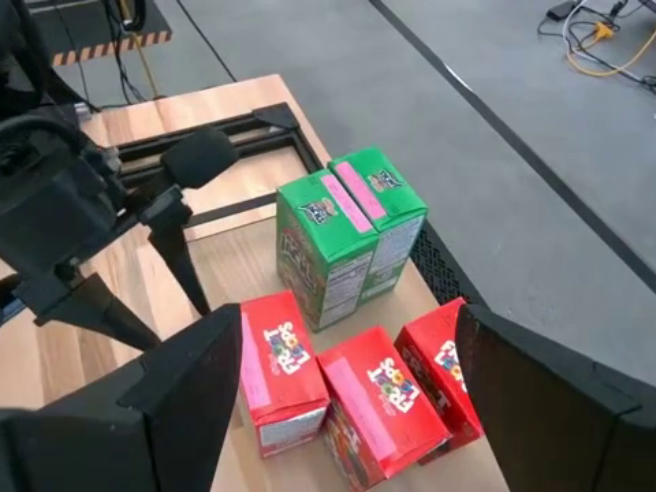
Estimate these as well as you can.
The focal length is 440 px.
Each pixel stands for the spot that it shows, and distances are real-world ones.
Please estimate how far the spot at (622, 238) lies from the spot at (202, 202). Answer: Roughly 1.69 metres in a straight line.
Measure the spot at (156, 299) to the spot at (627, 55), straight line. Answer: 2.86 metres or so.
how far behind the spot at (156, 299), depth-wise, is the spot at (615, 176)? Answer: It's 1.36 metres deeper.
I want to know how far the spot at (622, 238) is from the camera. Answer: Somewhere near 1.71 metres.
Please verify whether the lens is less than 1.4 metres from the spot at (153, 74). Reply YES or NO. Answer: NO
Determine the distance from the spot at (153, 74) to the spot at (338, 233). Answer: Close to 2.15 metres.
